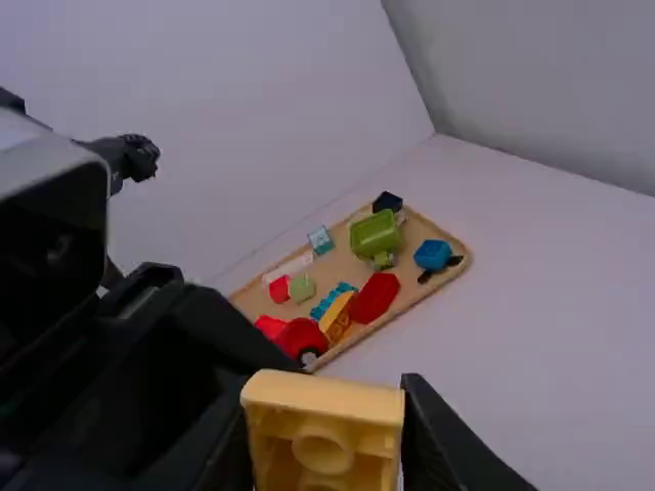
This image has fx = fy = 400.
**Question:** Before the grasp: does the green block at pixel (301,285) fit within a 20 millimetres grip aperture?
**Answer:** No

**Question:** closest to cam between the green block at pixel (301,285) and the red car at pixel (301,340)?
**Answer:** I'd say the red car.

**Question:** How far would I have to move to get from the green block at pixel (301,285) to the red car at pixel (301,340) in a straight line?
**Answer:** Estimated: 0.123 metres.

